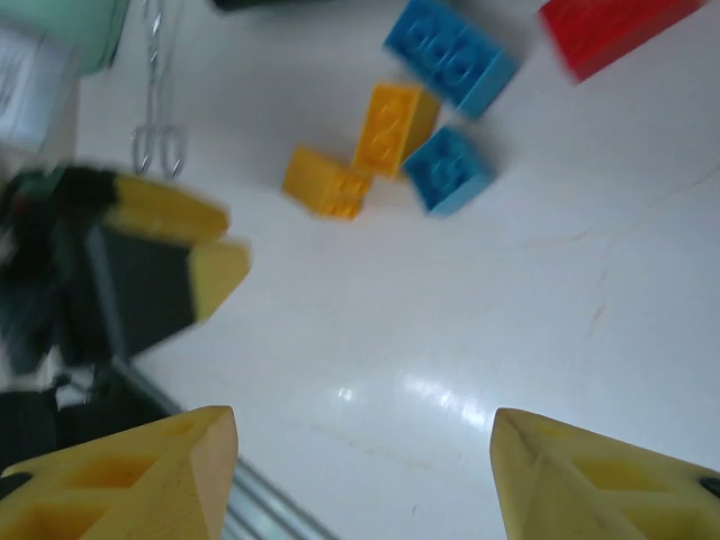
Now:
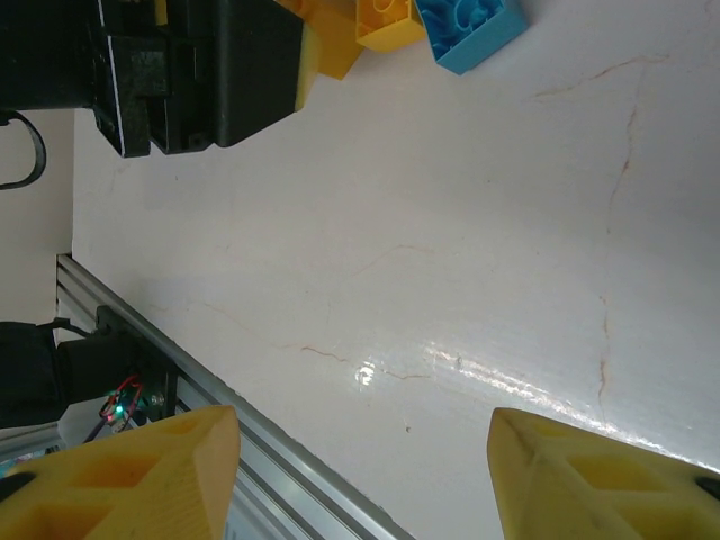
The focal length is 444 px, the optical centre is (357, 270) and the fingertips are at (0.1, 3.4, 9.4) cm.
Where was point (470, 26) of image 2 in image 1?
[448, 186]
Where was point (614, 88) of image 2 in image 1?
[582, 250]
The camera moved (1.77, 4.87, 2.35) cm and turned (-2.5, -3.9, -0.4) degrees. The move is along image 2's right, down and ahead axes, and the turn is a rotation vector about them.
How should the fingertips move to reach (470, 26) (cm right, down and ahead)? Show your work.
Match in image 1: (448, 186)
Lens distortion: small
Corrected for the turn = (448, 186) rotated by (2.5, 3.9, 0.4) degrees = (482, 165)
Shift in y = 165 - 26 = 139 px
Pixels from centre = 165 - 270 = -105 px
Depth = (focal length * move down - pixels from centre * move ahead) / shift = (444 * 4.87 - (-105) * 2.35) / 139 = (2162.28 - (-246.75)) / 139 = 2409.03 / 139 = 17.3 cm
Right of the camera = (x - centre x) * depth / focal length = (470 - 357) * 17.3 / 444 = 4.4 cm
Down from the camera = (y - centre y) * depth / focal length = (26 - 270) * 17.3 / 444 = -9.5 cm
Offset = (right, down, depth) - fingertips = (4.4, -9.5, 17.3) - (0.1, 3.4, 9.4) = (4.3, -12.9, 7.9) cm
Would the fingertips close on that exact spot? no
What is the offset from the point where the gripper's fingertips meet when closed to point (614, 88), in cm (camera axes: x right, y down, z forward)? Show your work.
Match in image 1: (582, 250)
Lens distortion: small
Corrected for the turn = (582, 250) rotated by (2.5, 3.9, 0.4) degrees = (622, 231)
Shift in y = 231 - 88 = 143 px
Pixels from centre = 231 - 270 = -39 px
Depth = (focal length * move down - pixels from centre * move ahead) / shift = (444 * 4.87 - (-39) * 2.35) / 143 = (2162.28 - (-91.65)) / 143 = 2253.93 / 143 = 15.8 cm
Right of the camera = (x - centre x) * depth / focal length = (614 - 357) * 15.8 / 444 = 9.1 cm
Down from the camera = (y - centre y) * depth / focal length = (88 - 270) * 15.8 / 444 = -6.5 cm
Offset = (right, down, depth) - fingertips = (9.1, -6.5, 15.8) - (0.1, 3.4, 9.4) = (9.0, -9.9, 6.4) cm
Would the fingertips close on that exact spot? no
